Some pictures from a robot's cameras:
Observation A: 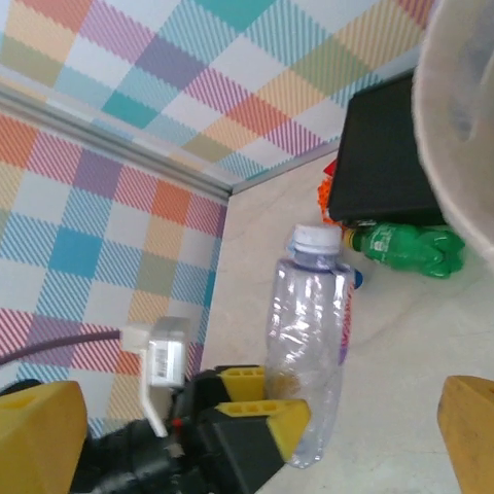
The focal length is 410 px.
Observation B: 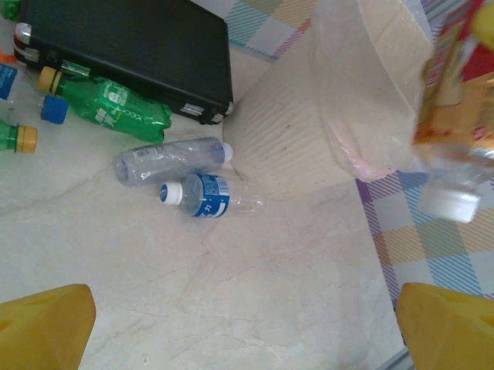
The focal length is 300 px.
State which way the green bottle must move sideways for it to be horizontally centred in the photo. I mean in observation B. Right
